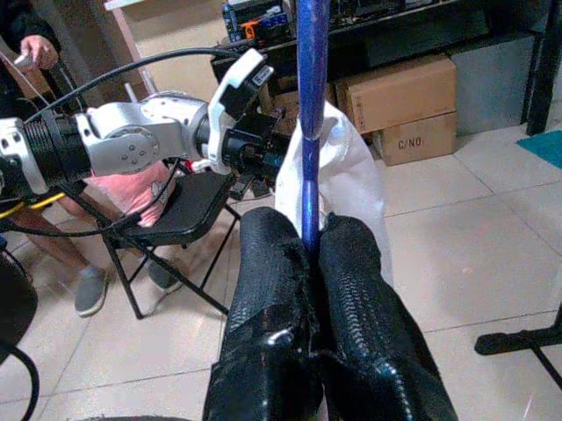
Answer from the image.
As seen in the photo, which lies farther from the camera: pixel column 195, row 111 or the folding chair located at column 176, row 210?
The folding chair located at column 176, row 210.
